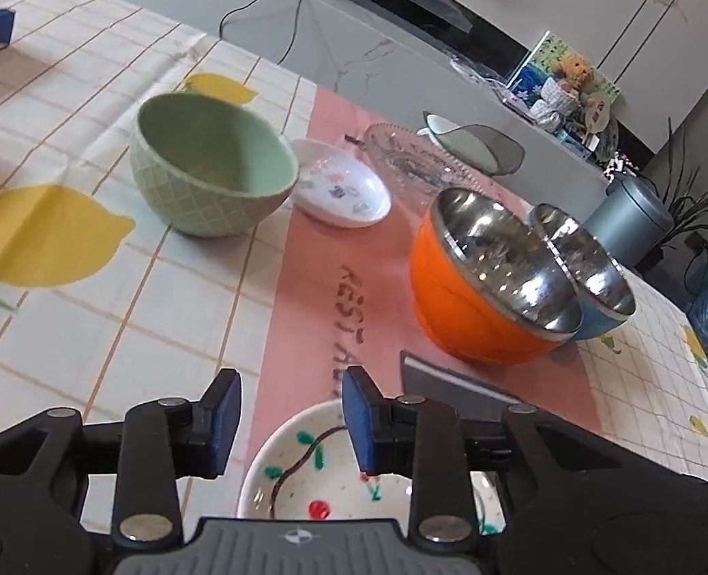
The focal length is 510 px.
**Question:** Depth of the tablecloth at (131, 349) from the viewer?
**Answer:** It's about 21.1 centimetres away.

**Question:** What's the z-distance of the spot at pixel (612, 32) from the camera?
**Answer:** Maybe 149.1 centimetres.

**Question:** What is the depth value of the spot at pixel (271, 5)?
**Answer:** 127.8 centimetres from the camera.

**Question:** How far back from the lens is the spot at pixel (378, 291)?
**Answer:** 33.4 centimetres from the camera.

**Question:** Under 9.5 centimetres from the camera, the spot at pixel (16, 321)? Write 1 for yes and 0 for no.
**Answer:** 0

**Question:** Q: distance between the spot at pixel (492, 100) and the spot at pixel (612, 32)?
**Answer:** About 60.1 centimetres.

